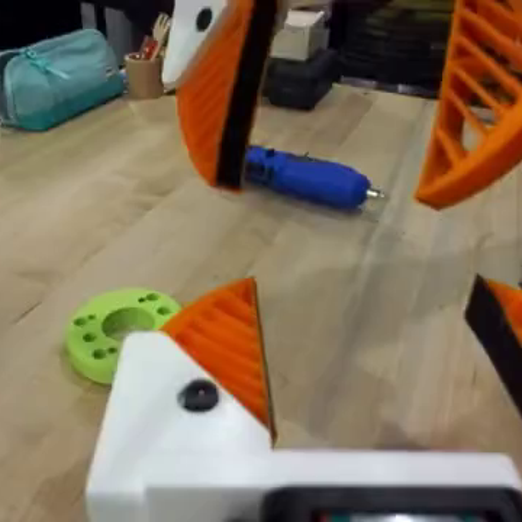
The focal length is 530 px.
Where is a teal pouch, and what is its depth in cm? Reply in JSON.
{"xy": [52, 79], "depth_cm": 72.6}
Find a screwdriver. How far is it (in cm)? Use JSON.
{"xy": [326, 183], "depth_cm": 56.7}
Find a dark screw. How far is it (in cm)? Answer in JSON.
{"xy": [197, 398], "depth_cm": 11.5}
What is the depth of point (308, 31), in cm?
83.5
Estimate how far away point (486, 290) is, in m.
0.161
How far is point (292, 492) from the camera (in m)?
0.089
